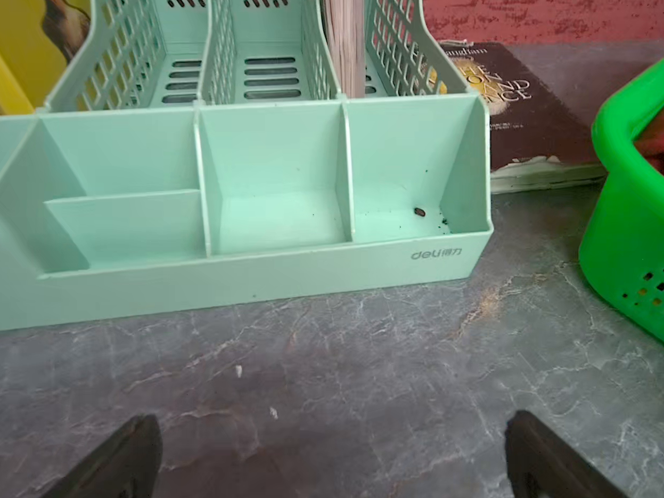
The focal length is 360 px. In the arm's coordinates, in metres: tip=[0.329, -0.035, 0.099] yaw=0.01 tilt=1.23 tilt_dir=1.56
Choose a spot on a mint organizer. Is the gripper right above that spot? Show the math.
Mint organizer: pixel (210, 276)
Where the gripper would land: (323, 496)
Offset right in the picture ≈ -0.064 m
Offset up in the picture ≈ 0.089 m
Picture right, in the arm's axes = (cos(yaw), sin(yaw)) = (cos(0.01), sin(0.01)) = (1.000, 0.010)
Picture up, in the arm's axes = (-sin(yaw), cos(yaw)) = (-0.010, 1.000)
Move = offset right × picture right + offset up × picture up = -0.064 × (1.000, 0.010) + 0.089 × (-0.010, 1.000) = (-0.065, 0.088) m
Goal = tip + move = (0.329, -0.035) + (-0.065, 0.088) = (0.264, 0.053) m
Length of the move = √((-0.065)² + 0.088²) = 0.109 m
Lined up (within 0.02 m)? 0.109 ≥ 0.02, so no
